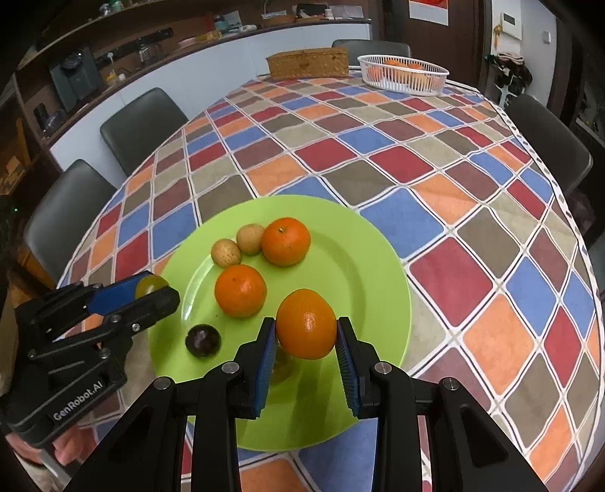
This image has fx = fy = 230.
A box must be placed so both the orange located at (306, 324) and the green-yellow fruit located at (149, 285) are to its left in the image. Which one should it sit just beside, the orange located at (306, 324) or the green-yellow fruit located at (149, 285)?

the orange

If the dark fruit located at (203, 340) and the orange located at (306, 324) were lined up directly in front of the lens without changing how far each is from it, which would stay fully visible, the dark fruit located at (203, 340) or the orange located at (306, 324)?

the orange

